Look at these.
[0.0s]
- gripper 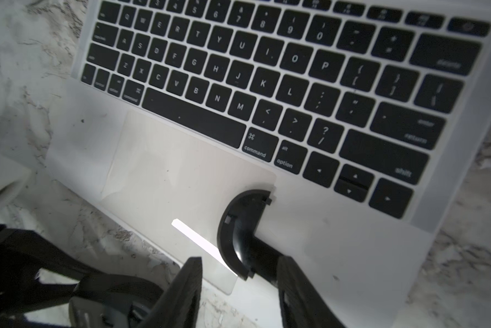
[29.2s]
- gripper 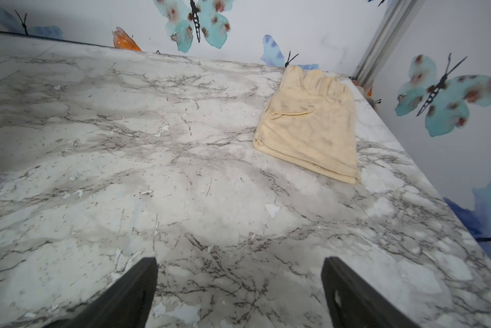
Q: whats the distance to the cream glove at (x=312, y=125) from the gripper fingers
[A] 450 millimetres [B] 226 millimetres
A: B
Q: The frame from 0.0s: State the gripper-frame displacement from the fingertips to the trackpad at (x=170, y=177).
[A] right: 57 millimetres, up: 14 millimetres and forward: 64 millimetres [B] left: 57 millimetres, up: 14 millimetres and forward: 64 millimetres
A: B
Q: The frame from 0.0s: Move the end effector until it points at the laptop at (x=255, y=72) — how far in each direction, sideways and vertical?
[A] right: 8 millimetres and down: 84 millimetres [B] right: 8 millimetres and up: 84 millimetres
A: B
